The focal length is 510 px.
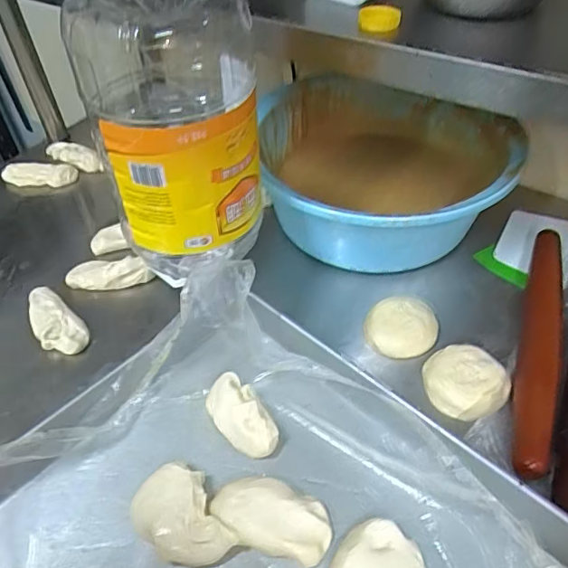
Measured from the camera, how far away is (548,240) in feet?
2.17

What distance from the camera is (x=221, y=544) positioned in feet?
1.42

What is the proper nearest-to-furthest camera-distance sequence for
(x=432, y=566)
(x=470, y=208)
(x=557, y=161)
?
(x=432, y=566), (x=470, y=208), (x=557, y=161)

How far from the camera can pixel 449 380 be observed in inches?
21.14

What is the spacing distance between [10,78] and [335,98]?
54.61 inches

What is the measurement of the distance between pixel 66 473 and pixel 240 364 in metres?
0.20

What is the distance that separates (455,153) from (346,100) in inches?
7.25

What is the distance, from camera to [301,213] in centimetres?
57.8

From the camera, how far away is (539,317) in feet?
1.96

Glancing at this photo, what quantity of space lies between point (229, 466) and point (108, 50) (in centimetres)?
40.2

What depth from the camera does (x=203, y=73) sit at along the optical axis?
538 mm

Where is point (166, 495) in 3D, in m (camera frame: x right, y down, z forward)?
(-0.103, 0.186, 0.449)

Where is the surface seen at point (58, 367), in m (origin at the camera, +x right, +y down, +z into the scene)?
(-0.269, 0.100, 0.609)

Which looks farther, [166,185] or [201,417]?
[201,417]

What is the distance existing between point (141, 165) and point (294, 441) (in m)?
0.31

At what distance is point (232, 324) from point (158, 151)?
0.21 m

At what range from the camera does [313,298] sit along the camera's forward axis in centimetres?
77.8

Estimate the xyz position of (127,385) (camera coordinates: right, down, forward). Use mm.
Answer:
(-163, 107, 536)

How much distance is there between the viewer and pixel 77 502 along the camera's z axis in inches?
19.14

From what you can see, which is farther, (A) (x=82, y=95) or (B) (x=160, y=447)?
(B) (x=160, y=447)

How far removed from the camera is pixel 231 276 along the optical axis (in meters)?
0.54

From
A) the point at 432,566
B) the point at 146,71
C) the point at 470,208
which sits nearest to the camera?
the point at 432,566

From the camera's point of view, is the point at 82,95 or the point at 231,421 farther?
the point at 231,421
